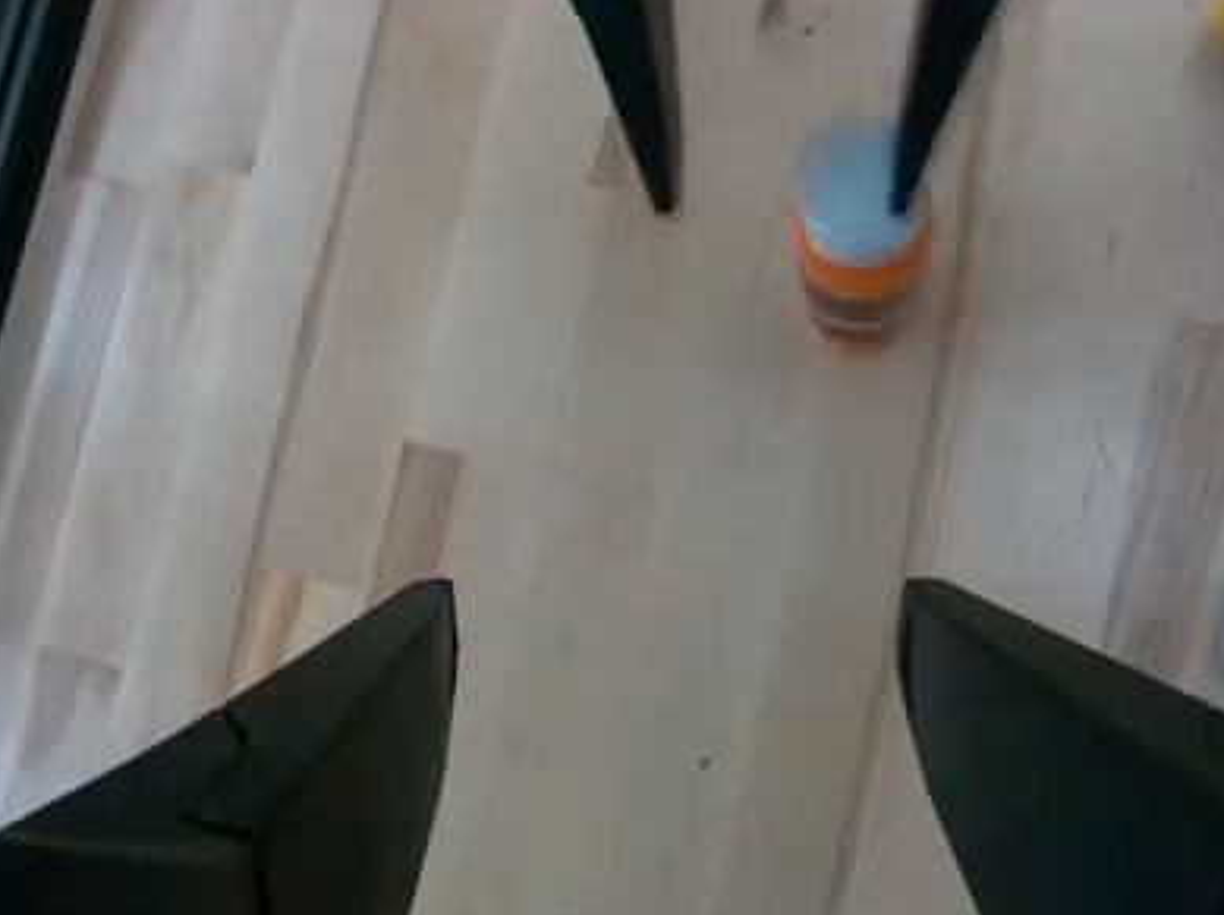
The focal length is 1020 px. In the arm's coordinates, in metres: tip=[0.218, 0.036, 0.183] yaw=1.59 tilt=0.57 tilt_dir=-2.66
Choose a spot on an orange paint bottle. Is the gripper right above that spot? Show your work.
Orange paint bottle: pixel (860, 240)
Where the gripper would land: (814, 605)
Gap right in the image ≈ 0.019 m
Gap up in the image ≈ 0.077 m
Image right, in the arm's axes = (cos(yaw), sin(yaw)) = (cos(1.59), sin(1.59)) = (-0.019, 1.000)
Image up, in the arm's axes = (-sin(yaw), cos(yaw)) = (-1.000, -0.019)
Move = gap right × image right + gap up × image up = 0.019 × (-0.019, 1.000) + 0.077 × (-1.000, -0.019) = (-0.077, 0.018) m
Target = tip + move = (0.218, 0.036) + (-0.077, 0.018) = (0.141, 0.054) m
Length of the move = √((-0.077)² + 0.018²) = 0.079 m
Lined up (within 0.02 m)? 0.079 ≥ 0.02, so no
